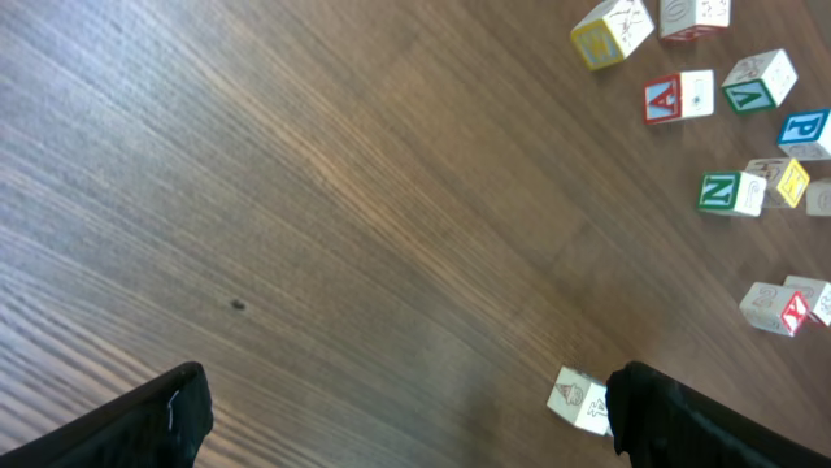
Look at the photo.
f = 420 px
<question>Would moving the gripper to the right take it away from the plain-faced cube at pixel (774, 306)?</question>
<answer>Nope.</answer>
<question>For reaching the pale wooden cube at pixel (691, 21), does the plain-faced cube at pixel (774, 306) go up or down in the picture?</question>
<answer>Up.</answer>
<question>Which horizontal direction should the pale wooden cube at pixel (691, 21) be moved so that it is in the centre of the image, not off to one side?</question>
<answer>Left.</answer>
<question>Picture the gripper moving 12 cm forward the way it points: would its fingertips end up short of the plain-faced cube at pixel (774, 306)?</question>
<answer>Yep.</answer>
